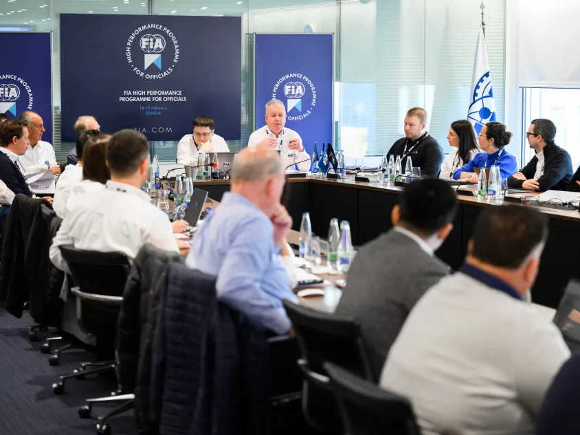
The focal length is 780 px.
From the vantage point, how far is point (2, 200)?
6362 mm

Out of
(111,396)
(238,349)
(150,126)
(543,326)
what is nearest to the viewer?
(543,326)

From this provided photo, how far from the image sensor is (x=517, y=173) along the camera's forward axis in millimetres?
6680

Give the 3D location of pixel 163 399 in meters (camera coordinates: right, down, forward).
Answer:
(-0.44, 0.64, 2.73)

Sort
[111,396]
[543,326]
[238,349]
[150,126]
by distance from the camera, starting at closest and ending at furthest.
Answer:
[543,326] < [238,349] < [111,396] < [150,126]

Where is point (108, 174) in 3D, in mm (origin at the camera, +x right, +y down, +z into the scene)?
(-1021, -243, 4362)

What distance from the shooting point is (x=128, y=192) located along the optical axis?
3659 millimetres

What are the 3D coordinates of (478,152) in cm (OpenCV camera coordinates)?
(176, -61, 732)

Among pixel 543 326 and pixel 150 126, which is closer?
pixel 543 326

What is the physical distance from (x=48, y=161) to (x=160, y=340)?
634cm

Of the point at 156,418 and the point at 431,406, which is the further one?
the point at 156,418

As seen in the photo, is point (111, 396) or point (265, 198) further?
point (111, 396)

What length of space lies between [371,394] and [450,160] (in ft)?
20.2

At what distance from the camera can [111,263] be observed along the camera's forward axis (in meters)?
3.36

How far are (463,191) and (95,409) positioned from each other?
3.20 meters

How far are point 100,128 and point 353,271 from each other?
7.10 metres

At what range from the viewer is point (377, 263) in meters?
2.34

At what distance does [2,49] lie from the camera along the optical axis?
28.6 feet

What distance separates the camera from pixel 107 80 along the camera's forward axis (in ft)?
29.4

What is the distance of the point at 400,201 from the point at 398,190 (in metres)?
3.81

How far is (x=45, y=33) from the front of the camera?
28.9 ft

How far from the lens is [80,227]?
3678 millimetres

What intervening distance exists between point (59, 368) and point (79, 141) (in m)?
1.75
